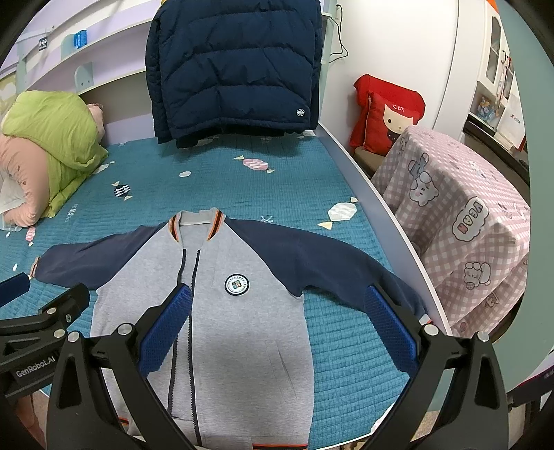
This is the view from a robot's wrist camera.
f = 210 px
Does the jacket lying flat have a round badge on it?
Yes, it does.
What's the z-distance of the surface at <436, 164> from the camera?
33.2 centimeters
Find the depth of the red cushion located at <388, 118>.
85.2 centimeters
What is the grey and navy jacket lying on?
It is lying on the teal patterned bed cover.
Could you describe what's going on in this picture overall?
A robot gripper with black fingers and blue pads reaches over a bed where a jacket is laid out flat. Another padded garment hangs at the far end, and pillows, a cloth with cartoon animals and some shelves surround the bed. It looks like a bedroom set up for handling clothes.
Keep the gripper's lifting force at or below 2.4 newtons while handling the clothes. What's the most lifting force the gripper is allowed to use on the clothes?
The lifting force may be at most 2.4 newtons.
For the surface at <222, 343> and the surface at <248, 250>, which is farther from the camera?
the surface at <248, 250>
